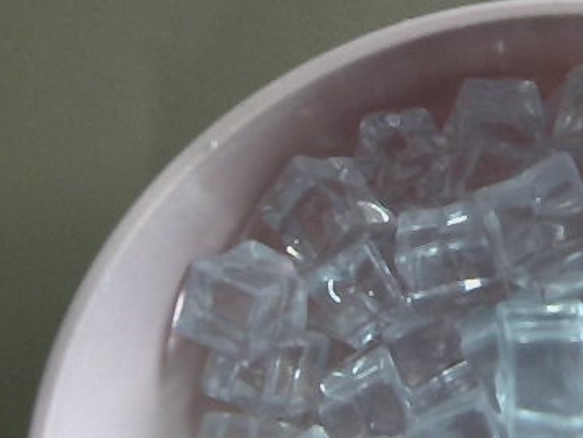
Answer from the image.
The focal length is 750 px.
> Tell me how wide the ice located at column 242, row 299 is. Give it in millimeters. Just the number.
30
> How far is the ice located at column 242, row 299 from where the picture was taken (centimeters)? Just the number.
18.1
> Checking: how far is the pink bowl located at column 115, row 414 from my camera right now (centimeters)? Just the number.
16.5
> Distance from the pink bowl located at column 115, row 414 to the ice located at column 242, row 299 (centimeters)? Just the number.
3.6
